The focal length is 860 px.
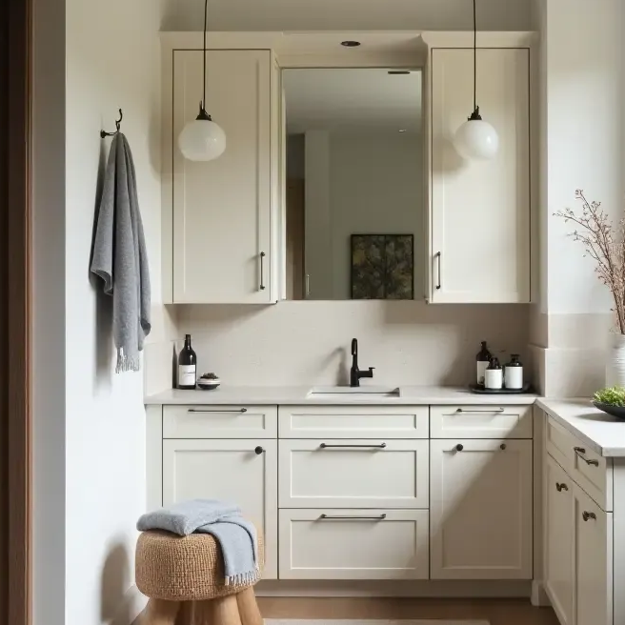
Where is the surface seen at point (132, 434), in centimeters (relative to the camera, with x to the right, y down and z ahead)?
(-68, 47, 335)

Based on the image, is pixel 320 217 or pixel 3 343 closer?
pixel 3 343

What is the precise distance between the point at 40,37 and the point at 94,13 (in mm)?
335

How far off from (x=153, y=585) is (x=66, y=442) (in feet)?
1.92

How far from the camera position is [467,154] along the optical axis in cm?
345

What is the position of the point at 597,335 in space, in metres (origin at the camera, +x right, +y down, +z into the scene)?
(1.15, 0.09, 3.43)

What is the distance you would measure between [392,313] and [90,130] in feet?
5.39

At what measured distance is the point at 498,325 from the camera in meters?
3.89

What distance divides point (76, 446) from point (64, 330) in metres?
0.38

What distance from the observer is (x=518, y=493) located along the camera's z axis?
3.43 m

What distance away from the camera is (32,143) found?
2614 millimetres

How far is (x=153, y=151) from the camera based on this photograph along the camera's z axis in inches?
143

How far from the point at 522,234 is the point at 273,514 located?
1544 millimetres

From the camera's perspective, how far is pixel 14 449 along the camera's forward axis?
259 cm

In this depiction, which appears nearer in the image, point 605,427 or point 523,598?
point 605,427

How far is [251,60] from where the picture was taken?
3.70 m

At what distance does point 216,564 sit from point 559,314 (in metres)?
1.65

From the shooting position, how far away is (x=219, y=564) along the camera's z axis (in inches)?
113

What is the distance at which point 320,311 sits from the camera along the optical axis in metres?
3.95

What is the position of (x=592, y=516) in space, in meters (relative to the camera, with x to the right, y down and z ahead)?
(0.81, 0.59, 2.47)
